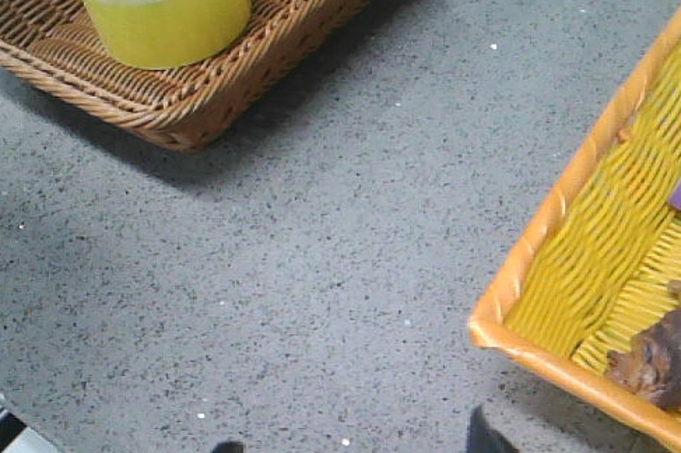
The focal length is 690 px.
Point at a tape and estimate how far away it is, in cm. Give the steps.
Location: (171, 24)
Edge pixels: (94, 24), (245, 24)
Apparent size = 245 - 94 = 151 px
Actual size ≈ 10.0 cm
Depth = focal length * actual size / apparent size = 690 * 10.0 / 151 = 45.7 cm
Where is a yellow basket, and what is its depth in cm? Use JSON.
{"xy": [581, 283], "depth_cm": 32.0}
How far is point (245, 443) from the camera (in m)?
0.328
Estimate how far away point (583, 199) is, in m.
0.320
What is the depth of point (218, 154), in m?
0.442
